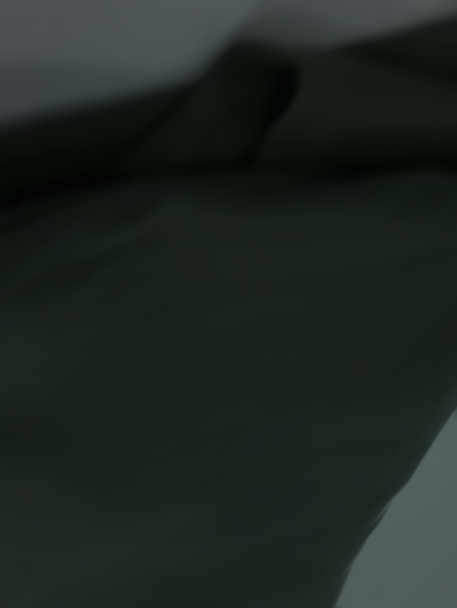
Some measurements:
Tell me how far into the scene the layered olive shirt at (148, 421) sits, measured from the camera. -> Around 295 millimeters
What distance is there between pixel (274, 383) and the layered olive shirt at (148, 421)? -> Around 49 millimeters
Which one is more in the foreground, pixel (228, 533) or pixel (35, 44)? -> Pixel (35, 44)
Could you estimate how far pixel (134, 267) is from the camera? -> Around 217 millimeters
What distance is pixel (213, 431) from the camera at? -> Around 327 millimeters
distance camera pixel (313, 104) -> Around 209 millimeters
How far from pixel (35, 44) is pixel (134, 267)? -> Around 60 millimeters
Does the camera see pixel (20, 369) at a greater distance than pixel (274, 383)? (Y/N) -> N
